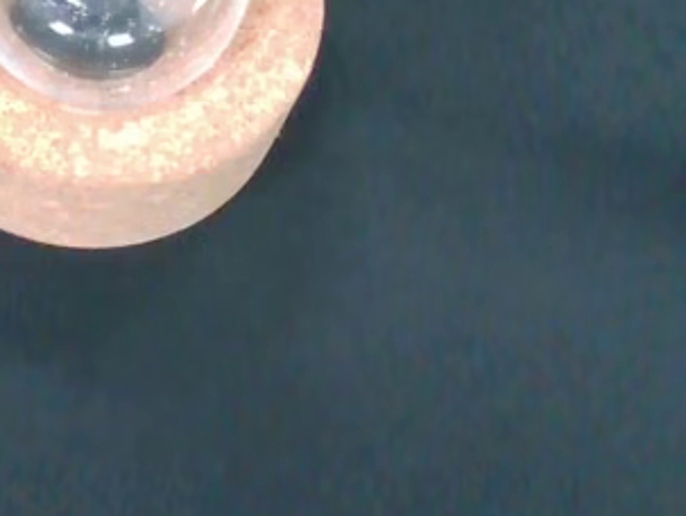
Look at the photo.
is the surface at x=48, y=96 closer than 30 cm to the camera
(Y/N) Y.
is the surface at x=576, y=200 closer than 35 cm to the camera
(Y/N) Y.
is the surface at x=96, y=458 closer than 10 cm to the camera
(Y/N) N.
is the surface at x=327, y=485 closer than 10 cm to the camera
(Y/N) N.
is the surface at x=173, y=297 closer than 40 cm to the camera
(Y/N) Y.
